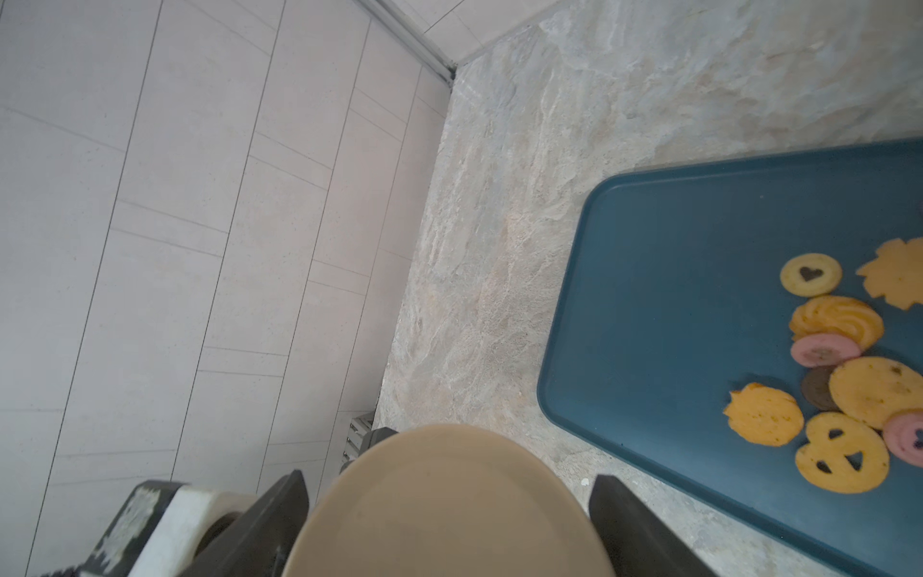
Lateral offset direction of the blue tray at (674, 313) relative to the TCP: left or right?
right

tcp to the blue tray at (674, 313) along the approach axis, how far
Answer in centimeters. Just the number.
21.2

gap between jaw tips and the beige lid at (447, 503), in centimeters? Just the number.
1.6

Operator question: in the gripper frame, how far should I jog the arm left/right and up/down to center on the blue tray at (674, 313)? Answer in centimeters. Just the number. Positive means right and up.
21.5, -5.6

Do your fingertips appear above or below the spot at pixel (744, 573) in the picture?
above

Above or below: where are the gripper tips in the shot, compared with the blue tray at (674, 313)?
below

